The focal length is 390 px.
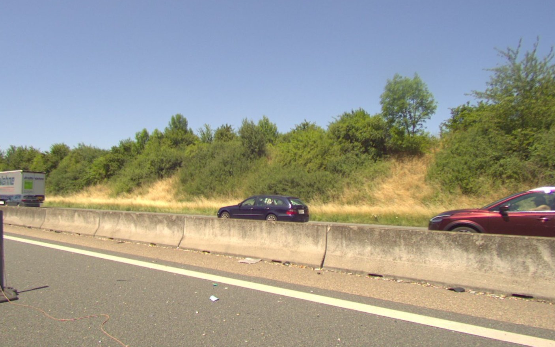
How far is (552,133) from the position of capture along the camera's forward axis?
2612cm

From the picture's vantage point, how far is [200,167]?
43596 mm

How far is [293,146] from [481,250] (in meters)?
31.6

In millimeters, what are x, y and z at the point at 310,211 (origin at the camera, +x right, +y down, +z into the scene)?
(1367, 1588, 16993)

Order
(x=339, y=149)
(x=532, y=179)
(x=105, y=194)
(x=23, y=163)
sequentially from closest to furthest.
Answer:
1. (x=532, y=179)
2. (x=339, y=149)
3. (x=105, y=194)
4. (x=23, y=163)

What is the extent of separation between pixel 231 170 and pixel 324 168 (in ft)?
33.6

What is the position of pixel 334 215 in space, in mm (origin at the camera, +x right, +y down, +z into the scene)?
(2277, 1683, 16407)

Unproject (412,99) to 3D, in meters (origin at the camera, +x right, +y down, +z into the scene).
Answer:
(10.66, -5.71, 33.02)

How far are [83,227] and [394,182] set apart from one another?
23.4m

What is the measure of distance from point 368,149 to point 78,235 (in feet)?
84.6

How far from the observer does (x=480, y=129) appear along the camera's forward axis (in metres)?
29.5

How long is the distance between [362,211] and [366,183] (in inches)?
233

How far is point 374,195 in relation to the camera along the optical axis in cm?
2931

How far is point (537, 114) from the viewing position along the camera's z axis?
28.1m

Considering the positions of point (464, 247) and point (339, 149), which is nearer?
point (464, 247)

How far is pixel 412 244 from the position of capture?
6613mm

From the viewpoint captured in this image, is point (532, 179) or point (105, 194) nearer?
point (532, 179)

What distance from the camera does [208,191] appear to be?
38.5 m

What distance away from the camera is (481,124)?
98.8 ft

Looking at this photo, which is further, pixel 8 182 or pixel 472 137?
pixel 8 182

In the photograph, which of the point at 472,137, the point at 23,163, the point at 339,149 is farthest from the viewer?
the point at 23,163

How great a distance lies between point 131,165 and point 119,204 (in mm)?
11428

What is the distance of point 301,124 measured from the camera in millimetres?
47009
